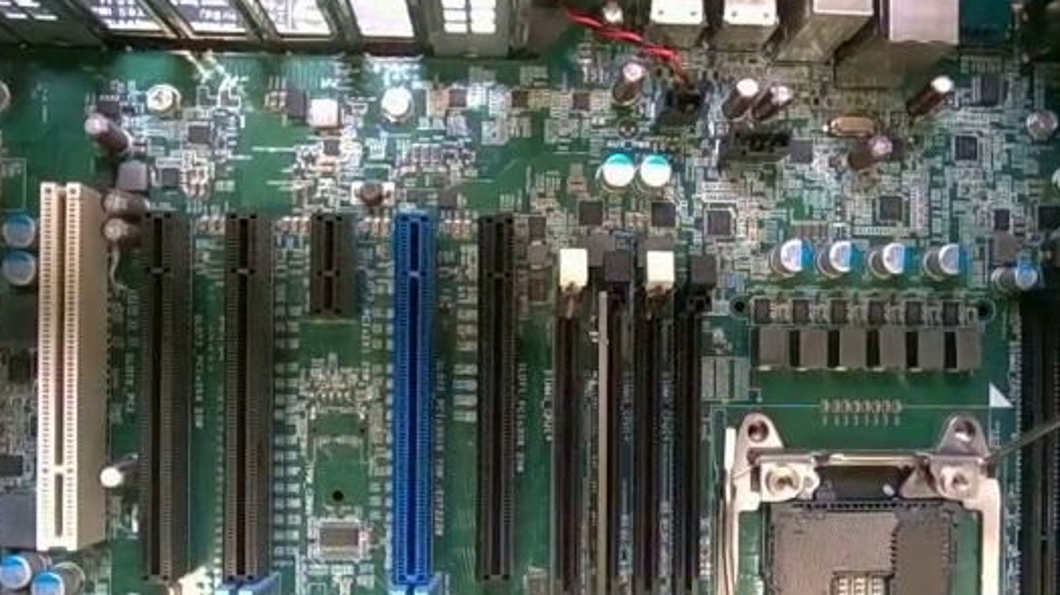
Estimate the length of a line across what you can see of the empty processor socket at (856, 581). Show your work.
True size ~ 6.5 cm
Edges: (760, 579), (999, 584)
Apparent size = sqrt((999 - 760)**2 + (584 - 579)**2) = 239 px
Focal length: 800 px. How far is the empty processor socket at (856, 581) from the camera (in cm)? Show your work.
Distance = focal length * true size / apparent size = 800 * 6.5 / 239 = 21.8 cm
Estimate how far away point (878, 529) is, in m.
0.21
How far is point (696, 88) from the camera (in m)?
0.19
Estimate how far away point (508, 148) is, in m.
0.20
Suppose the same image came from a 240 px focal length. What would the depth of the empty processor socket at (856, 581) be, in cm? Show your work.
Distance = focal length * true size / apparent size = 240 * 6.5 / 239 = 6.5 cm
